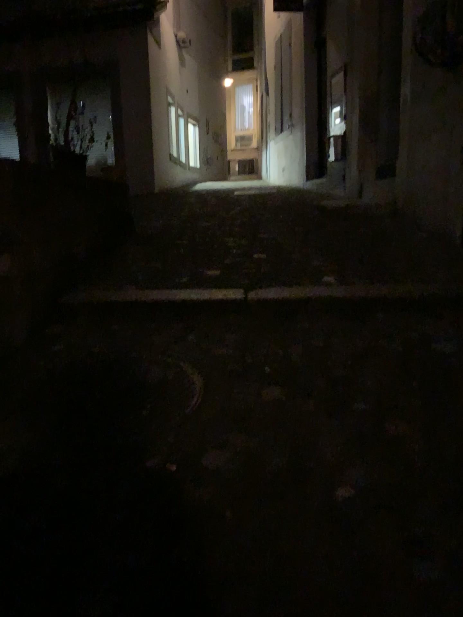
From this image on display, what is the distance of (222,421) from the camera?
187cm

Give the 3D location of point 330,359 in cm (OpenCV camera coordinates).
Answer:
(45, 26, 231)

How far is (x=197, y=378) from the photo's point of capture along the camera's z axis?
2166 mm

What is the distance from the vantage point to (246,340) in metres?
2.50

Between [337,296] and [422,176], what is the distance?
2.01m

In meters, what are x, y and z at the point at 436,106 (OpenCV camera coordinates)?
(1.65, -1.57, 4.10)

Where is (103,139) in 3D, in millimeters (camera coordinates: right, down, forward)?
(-1103, -1409, 4457)

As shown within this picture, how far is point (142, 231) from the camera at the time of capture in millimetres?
4566

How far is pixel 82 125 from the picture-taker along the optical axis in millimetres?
4391

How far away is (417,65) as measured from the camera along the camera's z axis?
427 centimetres

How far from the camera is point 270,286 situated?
10.3 ft

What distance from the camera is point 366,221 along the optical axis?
4.79 m

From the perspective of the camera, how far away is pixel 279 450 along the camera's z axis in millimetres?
1721

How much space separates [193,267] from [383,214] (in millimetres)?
2301
